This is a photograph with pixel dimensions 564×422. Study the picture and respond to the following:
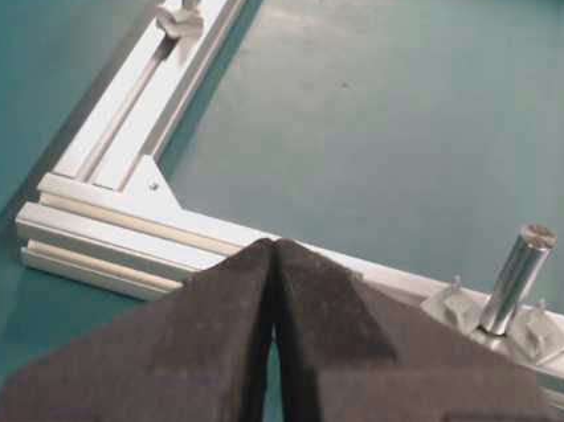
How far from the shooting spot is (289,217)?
39.4 cm

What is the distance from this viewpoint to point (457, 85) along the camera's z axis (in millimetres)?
476

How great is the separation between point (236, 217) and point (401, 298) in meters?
0.090

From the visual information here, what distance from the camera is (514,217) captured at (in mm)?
411

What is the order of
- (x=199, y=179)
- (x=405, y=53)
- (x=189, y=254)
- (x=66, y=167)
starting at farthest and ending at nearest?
(x=405, y=53), (x=199, y=179), (x=66, y=167), (x=189, y=254)

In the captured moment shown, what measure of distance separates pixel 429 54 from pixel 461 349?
16.60 inches

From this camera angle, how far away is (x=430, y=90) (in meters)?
0.471

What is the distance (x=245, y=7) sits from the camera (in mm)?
505

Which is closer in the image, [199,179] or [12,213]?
[12,213]

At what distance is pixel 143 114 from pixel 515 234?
185 millimetres

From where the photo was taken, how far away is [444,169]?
1.404 ft

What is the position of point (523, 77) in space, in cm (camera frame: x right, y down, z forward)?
(13.8, -7.6, 48.9)

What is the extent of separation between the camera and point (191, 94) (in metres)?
0.438

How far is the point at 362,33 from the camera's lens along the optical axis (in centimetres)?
49.9

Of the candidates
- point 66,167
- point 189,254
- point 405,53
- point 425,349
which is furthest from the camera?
point 405,53

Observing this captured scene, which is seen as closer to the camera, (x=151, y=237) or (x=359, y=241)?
(x=151, y=237)

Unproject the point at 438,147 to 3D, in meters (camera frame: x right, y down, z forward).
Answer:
(0.081, -0.033, 0.440)

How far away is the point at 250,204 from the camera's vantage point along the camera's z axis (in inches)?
15.61

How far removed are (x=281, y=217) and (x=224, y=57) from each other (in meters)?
0.121

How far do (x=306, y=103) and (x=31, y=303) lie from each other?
18.5 centimetres

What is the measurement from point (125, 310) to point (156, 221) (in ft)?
0.129

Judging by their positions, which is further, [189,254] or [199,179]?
[199,179]

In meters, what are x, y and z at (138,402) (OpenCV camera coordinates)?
(-0.013, 0.018, 0.076)
